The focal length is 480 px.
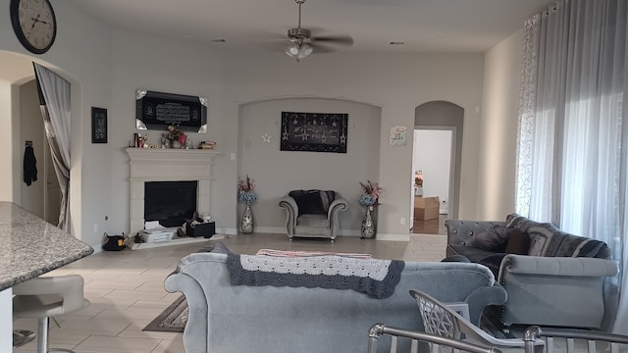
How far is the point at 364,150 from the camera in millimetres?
8516

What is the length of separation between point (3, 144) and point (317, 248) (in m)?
4.71

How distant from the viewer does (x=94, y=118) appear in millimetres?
6516

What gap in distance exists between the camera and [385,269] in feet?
9.30

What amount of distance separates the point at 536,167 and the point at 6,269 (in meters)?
5.10

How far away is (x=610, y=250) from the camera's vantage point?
3900 millimetres

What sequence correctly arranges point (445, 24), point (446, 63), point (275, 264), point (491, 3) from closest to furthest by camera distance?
point (275, 264) → point (491, 3) → point (445, 24) → point (446, 63)

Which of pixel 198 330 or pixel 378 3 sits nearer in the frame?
pixel 198 330

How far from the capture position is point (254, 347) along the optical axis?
2.93 meters

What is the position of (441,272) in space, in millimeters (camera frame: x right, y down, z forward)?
(747, 562, 2846)

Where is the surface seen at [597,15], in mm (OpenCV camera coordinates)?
(2458, -1402, 4203)

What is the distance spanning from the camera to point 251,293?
2879mm

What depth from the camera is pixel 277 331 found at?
292 cm

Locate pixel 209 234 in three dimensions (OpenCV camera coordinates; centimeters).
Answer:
(-170, 95, 786)

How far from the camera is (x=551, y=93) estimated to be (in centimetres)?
505

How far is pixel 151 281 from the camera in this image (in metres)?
5.32

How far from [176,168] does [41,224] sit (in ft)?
15.8

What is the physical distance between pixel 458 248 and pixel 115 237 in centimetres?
463

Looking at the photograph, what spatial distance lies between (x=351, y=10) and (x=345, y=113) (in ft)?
9.87

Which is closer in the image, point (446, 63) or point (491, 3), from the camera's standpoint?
point (491, 3)

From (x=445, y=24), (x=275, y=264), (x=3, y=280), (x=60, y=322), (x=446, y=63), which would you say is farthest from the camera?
(x=446, y=63)

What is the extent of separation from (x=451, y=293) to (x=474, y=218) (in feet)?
18.4

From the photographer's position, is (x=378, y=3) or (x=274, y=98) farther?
(x=274, y=98)
